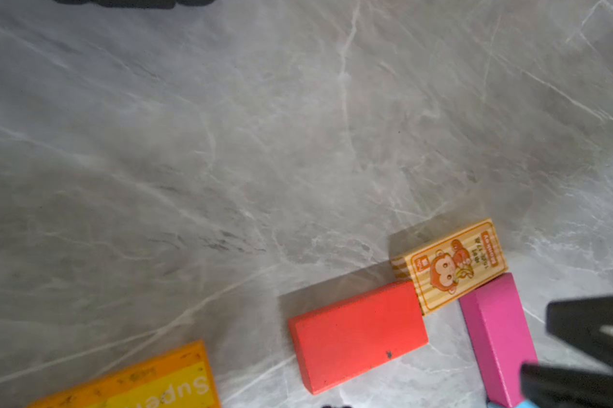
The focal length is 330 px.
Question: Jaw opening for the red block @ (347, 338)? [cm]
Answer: 3.0 cm.

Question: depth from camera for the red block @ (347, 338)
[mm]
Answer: 141 mm.

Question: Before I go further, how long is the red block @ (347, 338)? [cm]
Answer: 6.1 cm.

